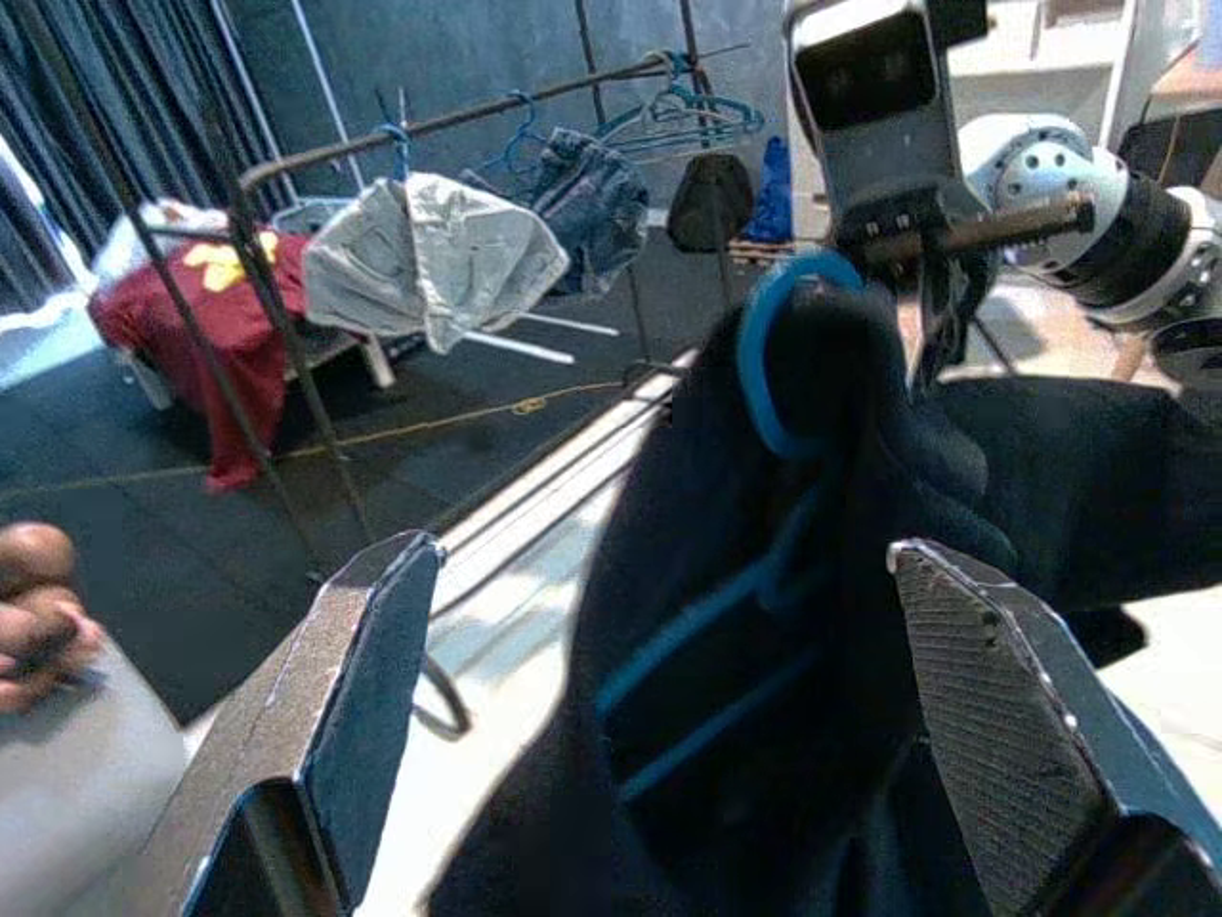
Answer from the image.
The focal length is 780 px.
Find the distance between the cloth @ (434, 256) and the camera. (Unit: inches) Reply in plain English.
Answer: From where the picture was taken, the cloth @ (434, 256) is about 42.6 inches away.
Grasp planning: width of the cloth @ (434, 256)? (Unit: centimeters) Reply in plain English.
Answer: The estimated width of the cloth @ (434, 256) is 21.8 centimeters.
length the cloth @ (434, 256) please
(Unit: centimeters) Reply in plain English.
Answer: In real life, the cloth @ (434, 256) is about 33.2 centimeters long.
